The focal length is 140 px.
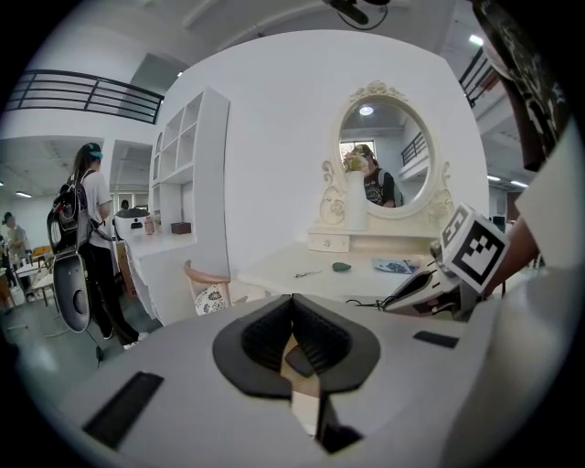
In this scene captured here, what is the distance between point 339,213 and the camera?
2.021 ft

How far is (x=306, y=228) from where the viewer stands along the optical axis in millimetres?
720

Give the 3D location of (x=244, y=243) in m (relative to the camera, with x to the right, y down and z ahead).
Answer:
(-0.326, 0.089, 0.931)

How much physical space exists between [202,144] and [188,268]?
0.774 m

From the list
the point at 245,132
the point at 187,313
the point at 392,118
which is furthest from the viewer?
the point at 245,132

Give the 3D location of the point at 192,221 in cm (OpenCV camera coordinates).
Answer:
(-95.9, -9.0, 117.2)

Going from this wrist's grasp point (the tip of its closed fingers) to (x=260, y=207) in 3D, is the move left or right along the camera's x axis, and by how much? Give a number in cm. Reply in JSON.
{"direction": "left", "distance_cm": 20.1}

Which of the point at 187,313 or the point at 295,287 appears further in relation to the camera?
the point at 187,313

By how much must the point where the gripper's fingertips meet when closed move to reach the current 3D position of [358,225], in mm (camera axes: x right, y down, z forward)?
(258, -76, 402)

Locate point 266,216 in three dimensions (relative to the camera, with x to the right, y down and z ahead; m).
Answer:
(-0.150, -0.089, 0.821)

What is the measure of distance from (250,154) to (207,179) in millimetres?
337

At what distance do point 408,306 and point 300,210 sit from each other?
0.630 meters

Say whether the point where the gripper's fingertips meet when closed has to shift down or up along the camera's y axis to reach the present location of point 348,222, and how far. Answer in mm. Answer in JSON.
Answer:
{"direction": "up", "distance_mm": 87}

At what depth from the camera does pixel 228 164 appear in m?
0.906

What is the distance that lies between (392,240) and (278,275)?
52.8 centimetres

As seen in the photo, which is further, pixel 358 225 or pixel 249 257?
pixel 249 257

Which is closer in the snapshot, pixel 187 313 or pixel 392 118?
pixel 392 118

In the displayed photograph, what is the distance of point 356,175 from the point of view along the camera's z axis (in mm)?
494

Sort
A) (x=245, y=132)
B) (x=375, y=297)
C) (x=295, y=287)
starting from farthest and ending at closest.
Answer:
(x=245, y=132), (x=295, y=287), (x=375, y=297)

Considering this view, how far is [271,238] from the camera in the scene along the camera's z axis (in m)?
0.825

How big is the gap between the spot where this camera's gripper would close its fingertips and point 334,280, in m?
0.250

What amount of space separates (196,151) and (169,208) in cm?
78.9

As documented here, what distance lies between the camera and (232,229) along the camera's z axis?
96.4 cm

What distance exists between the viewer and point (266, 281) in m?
0.335

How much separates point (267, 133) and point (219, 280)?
0.848m

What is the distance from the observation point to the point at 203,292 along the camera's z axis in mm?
747

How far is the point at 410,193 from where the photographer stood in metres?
0.514
